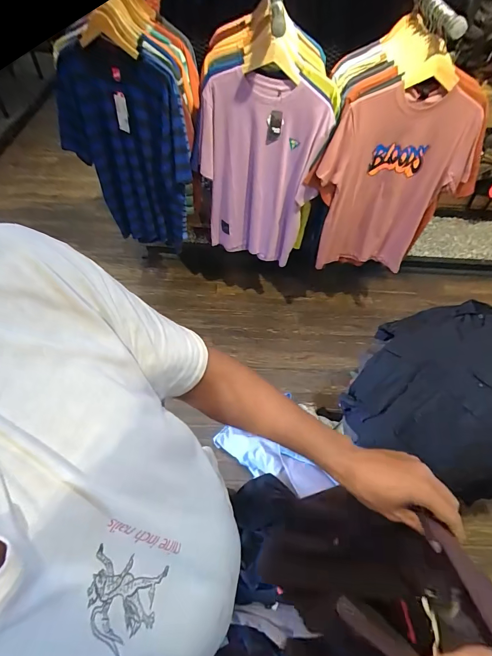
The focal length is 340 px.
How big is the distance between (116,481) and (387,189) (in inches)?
53.24

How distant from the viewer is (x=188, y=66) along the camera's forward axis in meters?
1.318

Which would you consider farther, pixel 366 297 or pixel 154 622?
pixel 366 297

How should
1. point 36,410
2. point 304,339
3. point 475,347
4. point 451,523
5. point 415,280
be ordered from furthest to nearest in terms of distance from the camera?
point 415,280
point 304,339
point 475,347
point 451,523
point 36,410

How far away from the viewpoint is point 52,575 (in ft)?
0.720

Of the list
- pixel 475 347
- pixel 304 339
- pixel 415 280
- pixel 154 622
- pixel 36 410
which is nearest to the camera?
pixel 36 410

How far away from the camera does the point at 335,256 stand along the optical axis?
1531 mm

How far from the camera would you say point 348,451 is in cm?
42.6

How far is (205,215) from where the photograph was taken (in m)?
1.749

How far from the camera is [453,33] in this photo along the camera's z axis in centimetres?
86.4

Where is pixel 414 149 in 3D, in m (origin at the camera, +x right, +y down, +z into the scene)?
(0.556, -0.589, 1.125)

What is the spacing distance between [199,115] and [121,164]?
0.477 meters

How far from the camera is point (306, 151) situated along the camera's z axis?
1.188 metres

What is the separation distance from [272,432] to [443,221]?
7.465 ft

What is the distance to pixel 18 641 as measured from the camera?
19.5 cm

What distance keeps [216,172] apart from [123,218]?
0.608m

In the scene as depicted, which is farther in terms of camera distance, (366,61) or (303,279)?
(303,279)

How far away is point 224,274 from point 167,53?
1036 mm

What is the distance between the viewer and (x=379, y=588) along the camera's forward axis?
477 millimetres

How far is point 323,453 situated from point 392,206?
3.953ft

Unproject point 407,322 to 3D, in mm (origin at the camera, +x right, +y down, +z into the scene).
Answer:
(564, -21, 1190)

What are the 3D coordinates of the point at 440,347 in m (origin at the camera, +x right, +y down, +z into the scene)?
(0.596, 0.060, 1.050)

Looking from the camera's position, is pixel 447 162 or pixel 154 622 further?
pixel 447 162
